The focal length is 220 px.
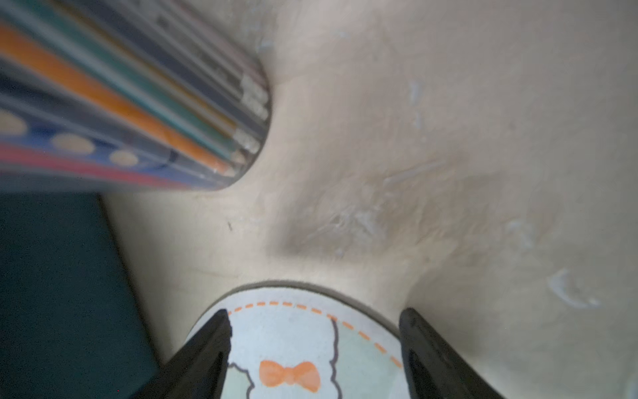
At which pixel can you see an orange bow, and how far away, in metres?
(290, 376), 0.112 metres

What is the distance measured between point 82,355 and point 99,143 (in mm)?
114

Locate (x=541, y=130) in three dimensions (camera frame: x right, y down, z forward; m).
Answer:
(0.078, -0.022, 0.077)

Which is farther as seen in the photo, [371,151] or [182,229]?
[182,229]

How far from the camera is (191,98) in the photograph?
3.11 inches

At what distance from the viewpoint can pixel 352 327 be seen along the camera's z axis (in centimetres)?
10.0

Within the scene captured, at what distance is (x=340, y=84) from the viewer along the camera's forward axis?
0.100 m

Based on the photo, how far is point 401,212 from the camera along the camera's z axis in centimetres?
9.3

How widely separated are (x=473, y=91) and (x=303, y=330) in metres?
0.118

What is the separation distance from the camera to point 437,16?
0.086 m

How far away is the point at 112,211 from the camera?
0.157 meters

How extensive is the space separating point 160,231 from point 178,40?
0.111 metres

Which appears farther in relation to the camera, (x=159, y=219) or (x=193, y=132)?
(x=159, y=219)

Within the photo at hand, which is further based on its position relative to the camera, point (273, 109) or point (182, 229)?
point (182, 229)

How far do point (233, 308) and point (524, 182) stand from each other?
0.460ft

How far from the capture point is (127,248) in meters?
0.153

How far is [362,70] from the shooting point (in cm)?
9.7

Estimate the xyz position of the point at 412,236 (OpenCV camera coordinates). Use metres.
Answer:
(0.040, 0.015, 0.092)
